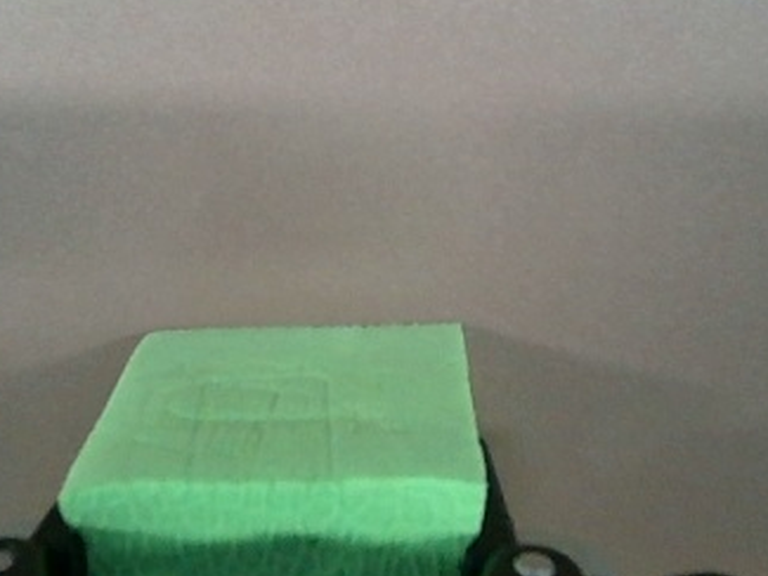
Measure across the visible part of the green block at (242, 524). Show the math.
Physical span ≈ 5.4 cm
Endpoints: (74, 524), (478, 524)
Span in pixels = 478 - 74 = 404 px
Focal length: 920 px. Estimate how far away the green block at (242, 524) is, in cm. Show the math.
Depth = focal length × physical span / span in pixels = 920 × 5.4 / 404 = 12.3 cm
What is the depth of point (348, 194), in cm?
16.9
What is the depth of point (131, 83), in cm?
16.6
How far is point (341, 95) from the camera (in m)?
0.166
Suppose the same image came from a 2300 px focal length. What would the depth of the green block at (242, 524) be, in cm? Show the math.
Depth = focal length × physical span / span in pixels = 2300 × 5.4 / 404 = 30.7 cm
